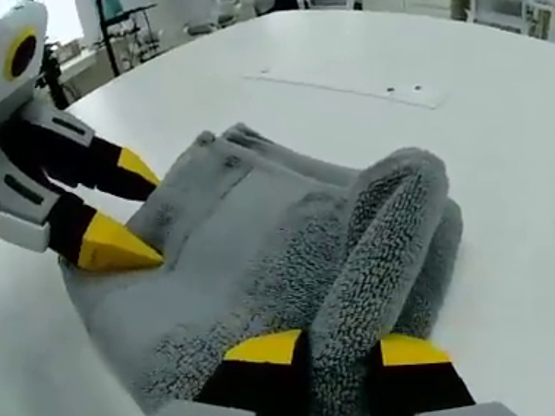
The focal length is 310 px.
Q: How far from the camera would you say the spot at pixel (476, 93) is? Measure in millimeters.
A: The spot at pixel (476, 93) appears at a camera distance of 298 mm.
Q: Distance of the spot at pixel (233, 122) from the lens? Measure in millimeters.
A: As far as I can tell, the spot at pixel (233, 122) is 328 mm from the camera.
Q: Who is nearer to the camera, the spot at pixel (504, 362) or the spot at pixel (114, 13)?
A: In the depth comparison of the spot at pixel (504, 362) and the spot at pixel (114, 13), the closer one is the spot at pixel (504, 362).
